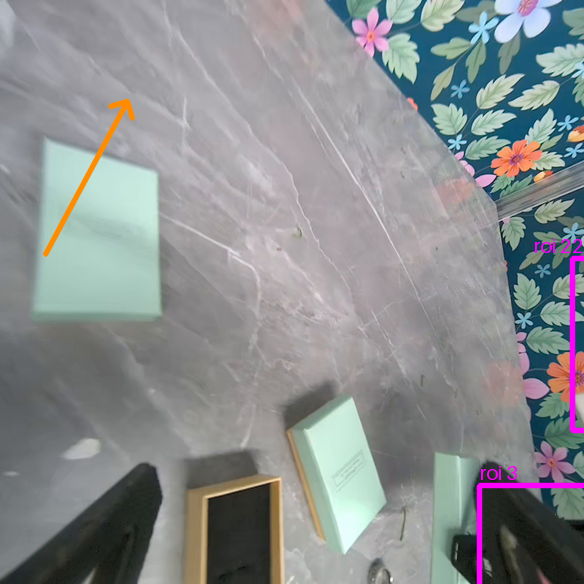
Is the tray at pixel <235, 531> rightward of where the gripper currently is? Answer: no
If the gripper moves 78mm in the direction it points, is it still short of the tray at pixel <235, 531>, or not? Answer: no
